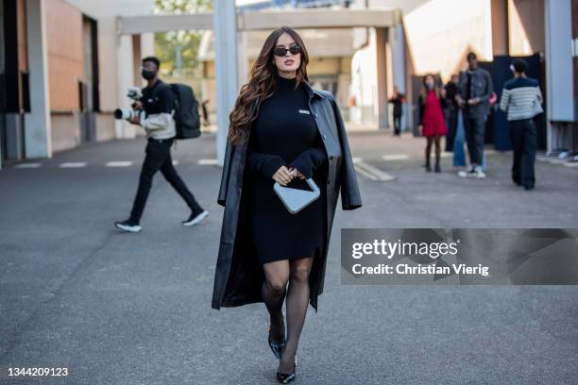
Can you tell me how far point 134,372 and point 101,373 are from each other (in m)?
0.17

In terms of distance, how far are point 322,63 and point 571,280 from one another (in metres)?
58.0

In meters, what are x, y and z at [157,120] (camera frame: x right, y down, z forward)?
(-1.44, -0.79, 10.59)

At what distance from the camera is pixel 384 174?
58.0 feet

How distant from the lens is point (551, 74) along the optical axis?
20406 millimetres

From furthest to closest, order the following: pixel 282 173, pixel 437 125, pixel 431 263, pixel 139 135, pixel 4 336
pixel 139 135 > pixel 437 125 > pixel 431 263 > pixel 4 336 > pixel 282 173

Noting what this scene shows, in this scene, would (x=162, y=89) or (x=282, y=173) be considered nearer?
(x=282, y=173)

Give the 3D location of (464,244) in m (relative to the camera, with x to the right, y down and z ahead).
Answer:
(1.68, 0.50, 9.28)

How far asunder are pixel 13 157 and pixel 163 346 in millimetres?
19934

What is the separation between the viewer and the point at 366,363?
5176mm

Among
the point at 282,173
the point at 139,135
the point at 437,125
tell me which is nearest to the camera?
the point at 282,173

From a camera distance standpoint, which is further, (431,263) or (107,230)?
(107,230)

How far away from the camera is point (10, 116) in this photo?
24203 millimetres

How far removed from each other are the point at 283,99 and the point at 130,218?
20.2 ft

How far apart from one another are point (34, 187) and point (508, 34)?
46.4 feet

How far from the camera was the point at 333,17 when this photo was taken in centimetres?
3900

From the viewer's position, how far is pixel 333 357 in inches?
210

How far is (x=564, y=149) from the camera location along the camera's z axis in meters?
20.2

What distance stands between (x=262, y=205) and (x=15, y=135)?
68.0 ft

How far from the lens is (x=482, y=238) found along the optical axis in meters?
9.55

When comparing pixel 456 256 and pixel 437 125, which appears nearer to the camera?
pixel 456 256

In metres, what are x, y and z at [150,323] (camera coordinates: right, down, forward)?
(-0.90, 0.85, 6.27)

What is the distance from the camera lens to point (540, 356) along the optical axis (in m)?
5.27
